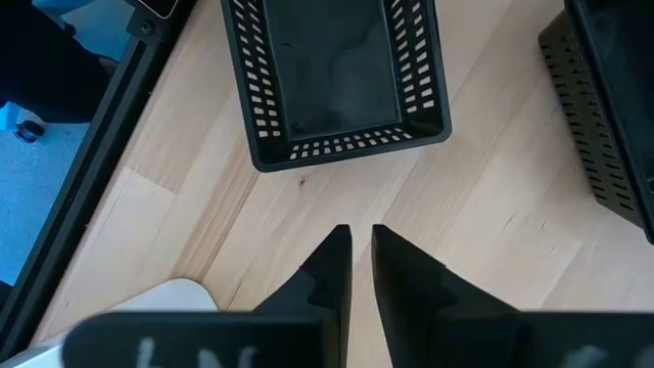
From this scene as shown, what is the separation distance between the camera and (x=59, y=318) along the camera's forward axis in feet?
0.847

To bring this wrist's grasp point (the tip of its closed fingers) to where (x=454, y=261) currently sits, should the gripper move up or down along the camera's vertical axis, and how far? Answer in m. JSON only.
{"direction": "down", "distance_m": 0.039}

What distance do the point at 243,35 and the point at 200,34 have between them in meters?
0.066

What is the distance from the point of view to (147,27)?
0.740 ft

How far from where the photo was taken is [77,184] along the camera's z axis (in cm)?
24.5

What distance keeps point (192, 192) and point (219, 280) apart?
69 millimetres

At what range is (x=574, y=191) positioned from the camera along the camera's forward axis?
239mm

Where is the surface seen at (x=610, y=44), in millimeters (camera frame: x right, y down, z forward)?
(192, -95, 223)

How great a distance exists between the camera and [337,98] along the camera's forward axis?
23.1 centimetres

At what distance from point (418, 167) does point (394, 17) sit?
10.2 cm

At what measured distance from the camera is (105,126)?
0.792ft

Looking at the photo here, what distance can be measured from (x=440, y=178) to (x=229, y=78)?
6.64 inches

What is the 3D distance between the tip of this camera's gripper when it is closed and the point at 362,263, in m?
0.143

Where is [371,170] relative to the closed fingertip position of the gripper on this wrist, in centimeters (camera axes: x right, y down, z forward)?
(2.1, -2.9, 13.1)

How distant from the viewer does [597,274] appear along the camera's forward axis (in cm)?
24.5

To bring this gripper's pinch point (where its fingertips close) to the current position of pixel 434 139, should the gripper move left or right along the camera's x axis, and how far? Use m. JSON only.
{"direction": "right", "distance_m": 0.049}

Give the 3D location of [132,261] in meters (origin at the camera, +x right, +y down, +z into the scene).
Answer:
(-0.151, 0.059, 0.252)

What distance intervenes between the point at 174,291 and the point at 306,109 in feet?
0.530

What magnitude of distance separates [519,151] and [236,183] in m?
0.207

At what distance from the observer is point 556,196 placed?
0.786 ft

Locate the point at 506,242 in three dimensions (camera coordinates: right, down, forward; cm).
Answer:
(13.2, 4.3, 24.3)

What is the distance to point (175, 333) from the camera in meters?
0.035
